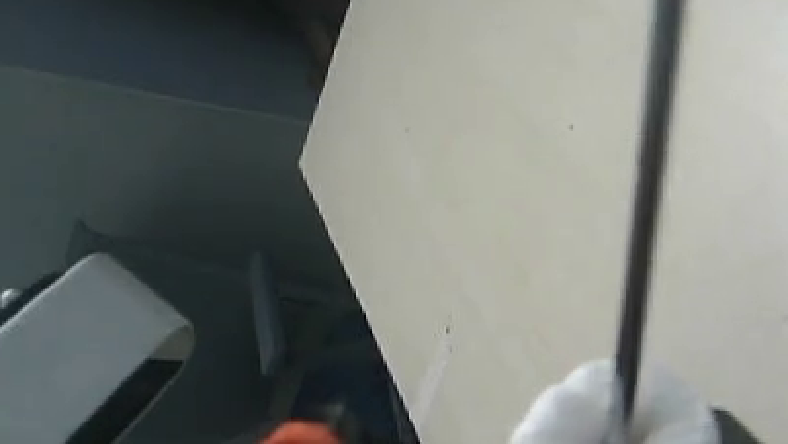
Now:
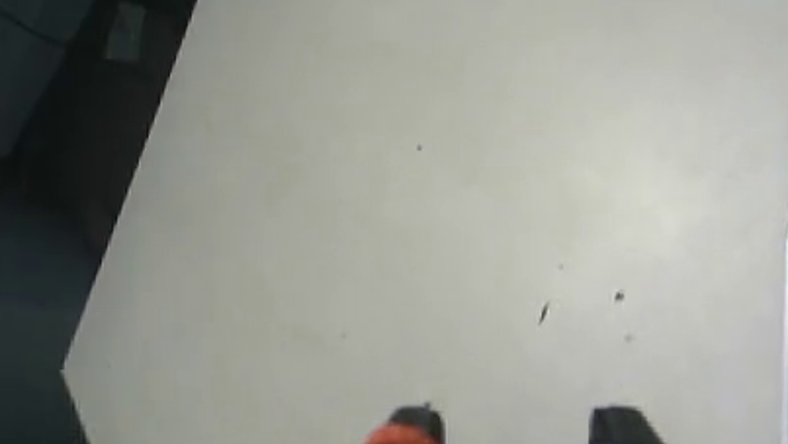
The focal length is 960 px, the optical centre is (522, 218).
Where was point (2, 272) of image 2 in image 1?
[238, 83]
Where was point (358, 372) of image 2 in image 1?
[589, 167]
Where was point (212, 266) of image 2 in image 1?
[437, 66]
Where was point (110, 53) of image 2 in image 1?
out of view
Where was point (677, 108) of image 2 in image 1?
out of view
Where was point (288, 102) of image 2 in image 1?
out of view
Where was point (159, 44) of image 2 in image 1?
out of view
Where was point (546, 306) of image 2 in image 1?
out of view
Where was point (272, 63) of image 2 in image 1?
out of view
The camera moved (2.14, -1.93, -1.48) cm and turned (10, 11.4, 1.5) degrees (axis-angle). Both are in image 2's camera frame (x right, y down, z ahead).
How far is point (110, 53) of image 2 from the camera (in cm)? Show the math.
Same point in image 1: out of view, so can't triangulate
Depth ≈ 170.3 cm
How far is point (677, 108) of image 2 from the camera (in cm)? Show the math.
Same point in image 1: out of view, so can't triangulate
Depth ≈ 36.0 cm
